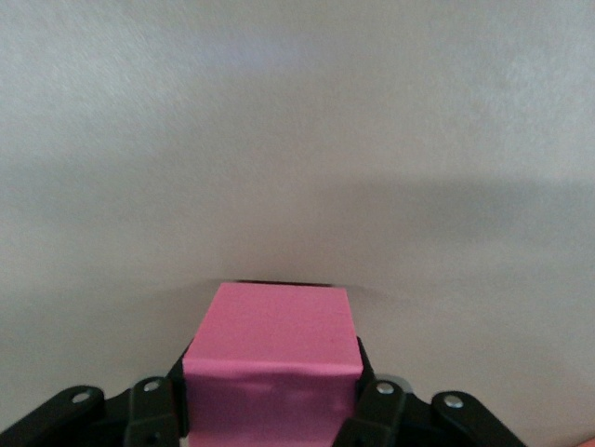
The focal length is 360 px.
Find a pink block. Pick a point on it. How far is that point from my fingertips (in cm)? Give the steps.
Where the fingertips would meet: at (277, 363), depth: about 16.4 cm
Pink block: at (273, 362), depth: about 11.9 cm
Forward = object depth - fingertip depth = 11.9 - 16.4 = -4.5 cm
Right of the fingertips: about 0.2 cm
Down from the fingertips: about -1.8 cm
Distance = sqrt(forward^2 + right^2 + down^2) = sqrt((-4.5)^2 + 0.2^2 + (-1.8)^2) = 4.9 cm
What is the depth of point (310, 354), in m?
0.124
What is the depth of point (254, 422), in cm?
12.2
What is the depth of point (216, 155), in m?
0.161
